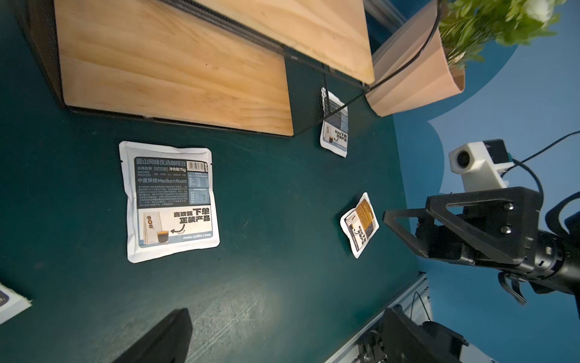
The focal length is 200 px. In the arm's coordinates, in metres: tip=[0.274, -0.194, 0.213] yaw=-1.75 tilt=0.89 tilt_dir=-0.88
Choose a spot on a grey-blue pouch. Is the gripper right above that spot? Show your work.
Grey-blue pouch: pixel (171, 201)
Going straight down, the gripper lands at: (186, 260)
Offset right in the image ≈ -0.022 m
Offset up in the image ≈ 0.067 m
Image right, in the arm's axes = (cos(yaw), sin(yaw)) = (cos(-1.75), sin(-1.75)) = (-0.178, -0.984)
Image up, in the arm's axes = (-sin(yaw), cos(yaw)) = (0.984, -0.178)
Move = offset right * image right + offset up * image up = -0.022 * (-0.178, -0.984) + 0.067 * (0.984, -0.178) = (0.070, 0.010) m
Target = tip + move = (0.274, -0.194) + (0.070, 0.010) = (0.344, -0.184) m
Length of the move = sqrt(0.070^2 + 0.010^2) = 0.071 m
Lined up (within 0.02 m)? 0.071 >= 0.02, so no
